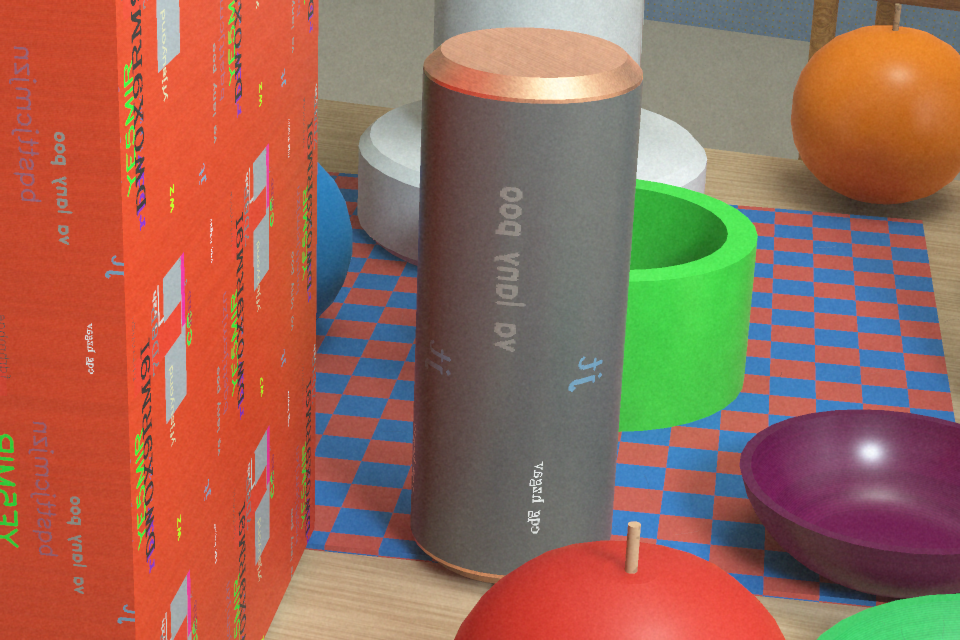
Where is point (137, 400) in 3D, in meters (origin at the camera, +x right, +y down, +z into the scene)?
(-0.061, 0.014, 0.372)

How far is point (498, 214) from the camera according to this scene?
19.20 inches

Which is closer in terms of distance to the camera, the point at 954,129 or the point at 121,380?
the point at 121,380

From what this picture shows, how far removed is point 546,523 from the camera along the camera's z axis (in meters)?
0.52

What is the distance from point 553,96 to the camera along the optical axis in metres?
0.48

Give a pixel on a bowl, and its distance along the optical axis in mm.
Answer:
[862, 497], 569 mm

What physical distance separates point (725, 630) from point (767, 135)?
2950mm

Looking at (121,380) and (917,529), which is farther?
(917,529)

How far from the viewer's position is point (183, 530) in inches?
16.27

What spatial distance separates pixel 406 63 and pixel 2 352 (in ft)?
10.72

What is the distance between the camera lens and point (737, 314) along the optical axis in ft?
2.05

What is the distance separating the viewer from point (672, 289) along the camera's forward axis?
601 millimetres

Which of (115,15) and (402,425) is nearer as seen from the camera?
(115,15)

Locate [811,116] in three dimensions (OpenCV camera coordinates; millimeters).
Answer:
(126, -78, 791)

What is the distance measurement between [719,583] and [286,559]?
146mm

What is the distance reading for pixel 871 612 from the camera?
1.561 feet

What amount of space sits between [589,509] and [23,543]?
0.18m

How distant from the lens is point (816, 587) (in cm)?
53.4
